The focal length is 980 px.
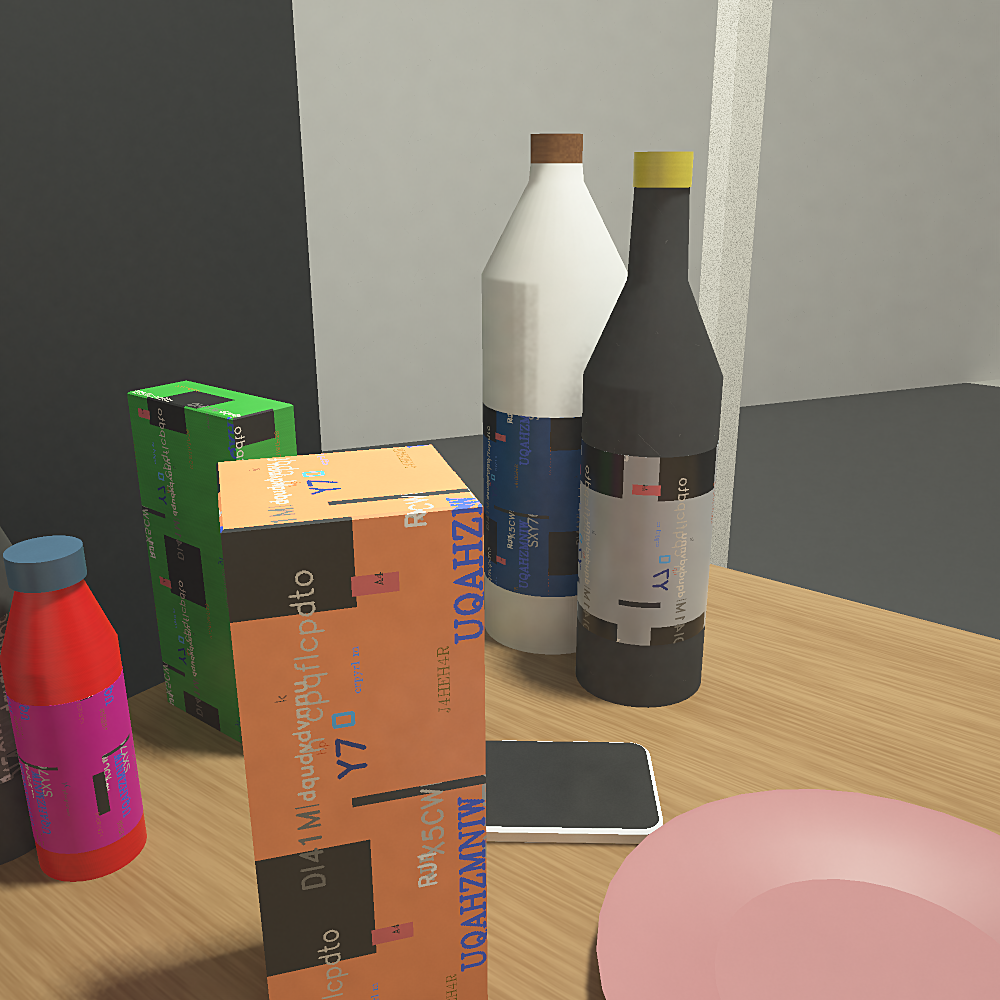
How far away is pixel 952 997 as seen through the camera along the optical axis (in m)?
0.36

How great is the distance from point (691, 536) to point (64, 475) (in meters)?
0.54

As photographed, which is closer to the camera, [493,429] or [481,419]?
[493,429]

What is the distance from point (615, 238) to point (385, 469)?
344.4 cm

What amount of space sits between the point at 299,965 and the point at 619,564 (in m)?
0.28

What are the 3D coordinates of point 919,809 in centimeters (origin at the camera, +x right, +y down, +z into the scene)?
(19.1, 14.1, 44.6)

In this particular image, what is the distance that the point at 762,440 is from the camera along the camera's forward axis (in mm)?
3554

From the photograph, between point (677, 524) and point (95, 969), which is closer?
point (95, 969)

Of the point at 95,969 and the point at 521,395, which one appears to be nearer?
the point at 95,969

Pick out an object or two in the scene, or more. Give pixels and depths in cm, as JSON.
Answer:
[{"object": "bottle", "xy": [540, 395], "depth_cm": 56.7}]

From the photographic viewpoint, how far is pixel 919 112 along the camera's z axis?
12.817ft

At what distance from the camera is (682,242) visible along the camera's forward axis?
19.75 inches

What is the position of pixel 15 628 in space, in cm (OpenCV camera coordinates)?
(-19.6, 5.2, 39.6)

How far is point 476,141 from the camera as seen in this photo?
3301mm

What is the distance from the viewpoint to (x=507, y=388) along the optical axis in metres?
0.58

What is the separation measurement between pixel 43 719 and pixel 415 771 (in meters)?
0.18

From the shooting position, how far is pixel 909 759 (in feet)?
1.68

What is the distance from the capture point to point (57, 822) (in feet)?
1.37
